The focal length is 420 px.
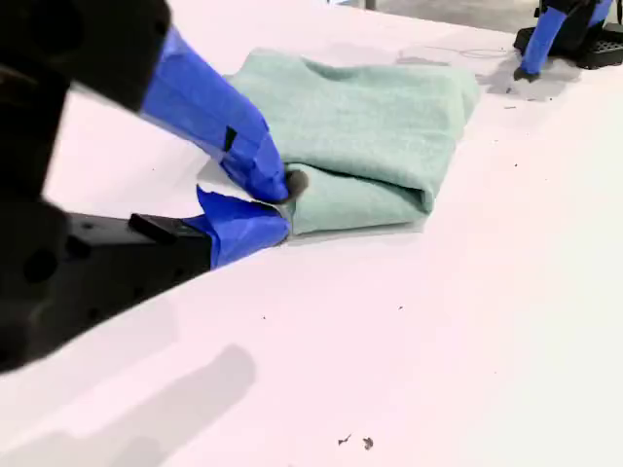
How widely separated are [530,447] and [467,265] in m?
0.069

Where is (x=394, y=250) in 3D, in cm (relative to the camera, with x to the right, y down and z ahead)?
(2.5, 1.2, 17.1)

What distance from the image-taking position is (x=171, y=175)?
22.9cm

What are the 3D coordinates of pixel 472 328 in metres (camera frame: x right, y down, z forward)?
(0.046, 0.038, 0.140)

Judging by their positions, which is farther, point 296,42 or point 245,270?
point 296,42

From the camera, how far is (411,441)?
113mm

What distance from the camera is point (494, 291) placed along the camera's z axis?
0.152m

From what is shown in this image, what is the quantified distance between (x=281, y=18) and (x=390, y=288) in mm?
472

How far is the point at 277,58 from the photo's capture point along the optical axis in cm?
25.6

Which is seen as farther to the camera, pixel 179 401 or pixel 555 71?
pixel 555 71

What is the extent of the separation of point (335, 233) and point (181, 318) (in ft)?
0.230

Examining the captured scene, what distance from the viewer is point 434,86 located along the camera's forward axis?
219 millimetres

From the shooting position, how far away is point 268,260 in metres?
0.168

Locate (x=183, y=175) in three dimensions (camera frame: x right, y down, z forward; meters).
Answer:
(-0.082, -0.029, 0.229)

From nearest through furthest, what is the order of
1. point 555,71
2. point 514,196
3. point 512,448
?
1. point 512,448
2. point 514,196
3. point 555,71

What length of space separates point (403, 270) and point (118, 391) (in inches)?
4.04

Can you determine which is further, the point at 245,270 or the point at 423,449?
the point at 245,270

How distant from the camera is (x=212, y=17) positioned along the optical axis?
515mm

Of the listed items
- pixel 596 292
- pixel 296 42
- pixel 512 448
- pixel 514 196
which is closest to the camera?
pixel 512 448

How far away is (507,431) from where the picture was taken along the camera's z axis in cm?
11.5

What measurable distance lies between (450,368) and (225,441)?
6.8cm

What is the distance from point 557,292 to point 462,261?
0.033 metres

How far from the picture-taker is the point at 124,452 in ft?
0.364
